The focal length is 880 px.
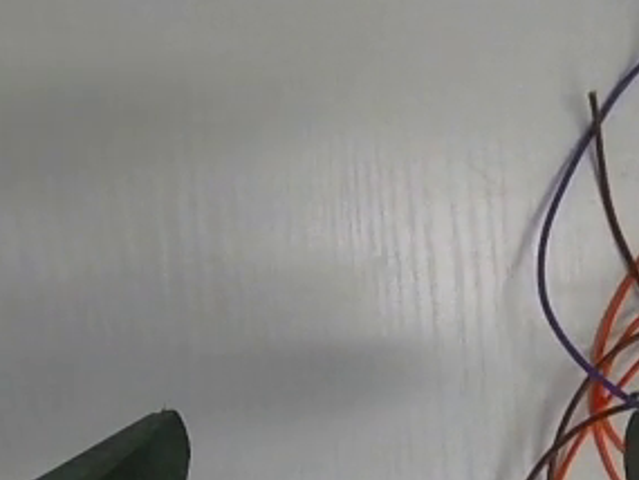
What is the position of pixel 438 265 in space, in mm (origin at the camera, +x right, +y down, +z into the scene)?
(30, 7, 221)

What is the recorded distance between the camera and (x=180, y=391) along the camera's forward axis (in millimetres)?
213

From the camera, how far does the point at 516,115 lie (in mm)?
224

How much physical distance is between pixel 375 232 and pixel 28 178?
8.1cm

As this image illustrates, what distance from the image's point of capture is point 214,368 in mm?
214

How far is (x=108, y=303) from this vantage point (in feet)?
0.694

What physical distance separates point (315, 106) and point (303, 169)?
15 mm

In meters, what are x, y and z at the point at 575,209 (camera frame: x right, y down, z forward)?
(0.066, -0.008, 0.225)

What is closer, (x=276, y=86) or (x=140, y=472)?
(x=140, y=472)

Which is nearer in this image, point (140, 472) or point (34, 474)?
point (140, 472)

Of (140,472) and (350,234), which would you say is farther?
(350,234)

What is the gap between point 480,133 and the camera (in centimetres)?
22.2

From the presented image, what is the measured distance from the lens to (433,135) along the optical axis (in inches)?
8.70

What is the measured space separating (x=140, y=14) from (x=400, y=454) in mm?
122

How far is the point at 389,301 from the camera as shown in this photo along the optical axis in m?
0.219

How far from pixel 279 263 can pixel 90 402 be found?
55 millimetres

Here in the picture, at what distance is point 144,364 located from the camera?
0.696ft

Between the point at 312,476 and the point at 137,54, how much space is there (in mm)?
109

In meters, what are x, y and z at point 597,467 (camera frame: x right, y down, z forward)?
(0.074, 0.061, 0.225)

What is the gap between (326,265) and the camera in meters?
0.217

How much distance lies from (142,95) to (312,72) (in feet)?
0.132
